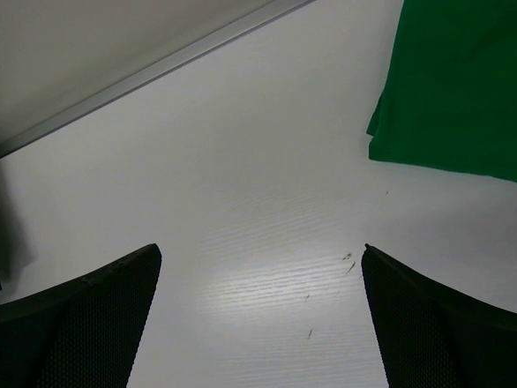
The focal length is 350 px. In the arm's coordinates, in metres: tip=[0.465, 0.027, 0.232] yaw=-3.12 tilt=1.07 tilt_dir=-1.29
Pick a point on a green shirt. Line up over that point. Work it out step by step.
Green shirt: pixel (468, 79)
Going straight down, the gripper lands at: (359, 257)
Error right in the image ≈ 0.104 m
Error up in the image ≈ 0.154 m
Image right, in the arm's axes = (cos(yaw), sin(yaw)) = (cos(-3.12), sin(-3.12)) = (-1.000, -0.022)
Image up, in the arm's axes = (-sin(yaw), cos(yaw)) = (0.022, -1.000)
Move = error right × image right + error up × image up = 0.104 × (-1.000, -0.022) + 0.154 × (0.022, -1.000) = (-0.101, -0.156) m
Target = tip + move = (0.465, 0.027) + (-0.101, -0.156) = (0.364, -0.129) m
Length of the move = √((-0.101)² + (-0.156)²) = 0.186 m
Lined up before the move (within 0.02 m)? 0.186 ≥ 0.02, so no
